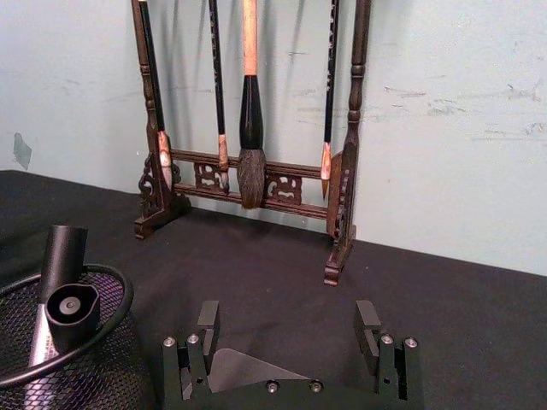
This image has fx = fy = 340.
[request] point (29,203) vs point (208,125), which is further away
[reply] The farther one is point (29,203).
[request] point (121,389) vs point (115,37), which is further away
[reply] The farther one is point (115,37).
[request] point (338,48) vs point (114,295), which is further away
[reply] The farther one is point (338,48).
